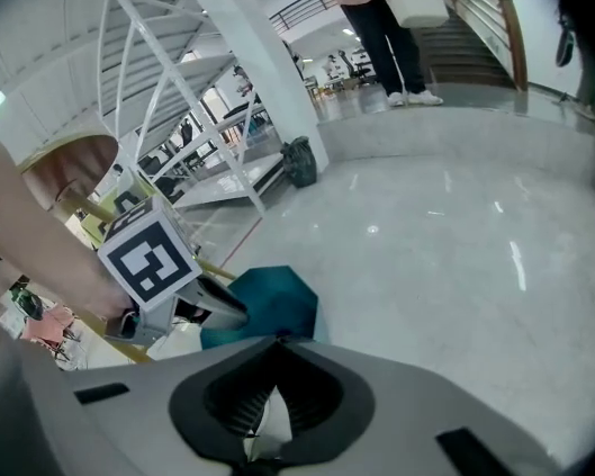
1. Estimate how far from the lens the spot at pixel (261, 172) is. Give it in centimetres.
119.1 cm
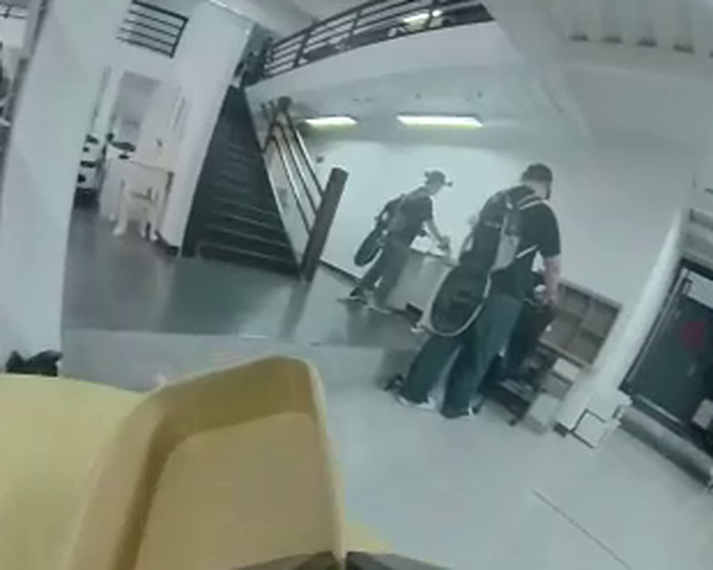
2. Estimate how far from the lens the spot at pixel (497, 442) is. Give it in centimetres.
220.9 cm
